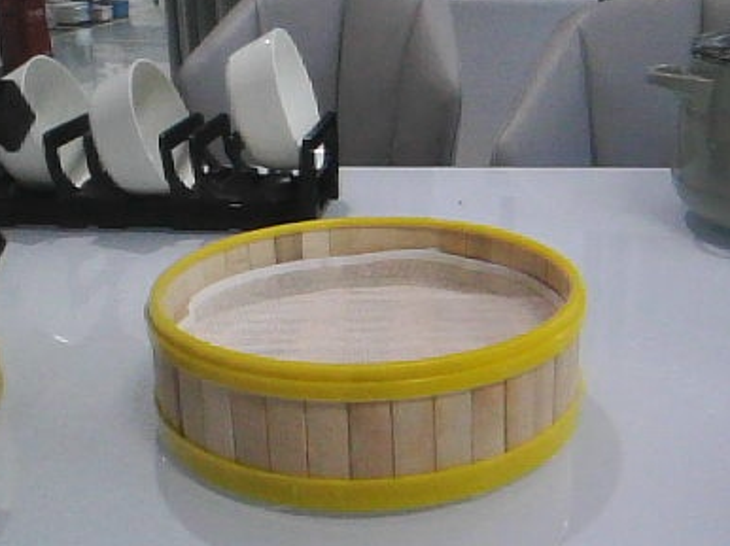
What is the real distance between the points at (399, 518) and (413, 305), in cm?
17.5
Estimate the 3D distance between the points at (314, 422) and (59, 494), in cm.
13.1
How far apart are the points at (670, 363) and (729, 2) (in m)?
0.74
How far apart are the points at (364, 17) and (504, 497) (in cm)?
130.7
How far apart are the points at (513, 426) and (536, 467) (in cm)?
3.2
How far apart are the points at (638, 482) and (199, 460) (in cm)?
20.0
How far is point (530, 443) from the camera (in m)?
0.42
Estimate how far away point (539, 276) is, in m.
0.52
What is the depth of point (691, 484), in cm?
42.8
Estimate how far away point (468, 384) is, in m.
0.39
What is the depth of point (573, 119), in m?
1.06
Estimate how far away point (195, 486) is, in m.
0.42
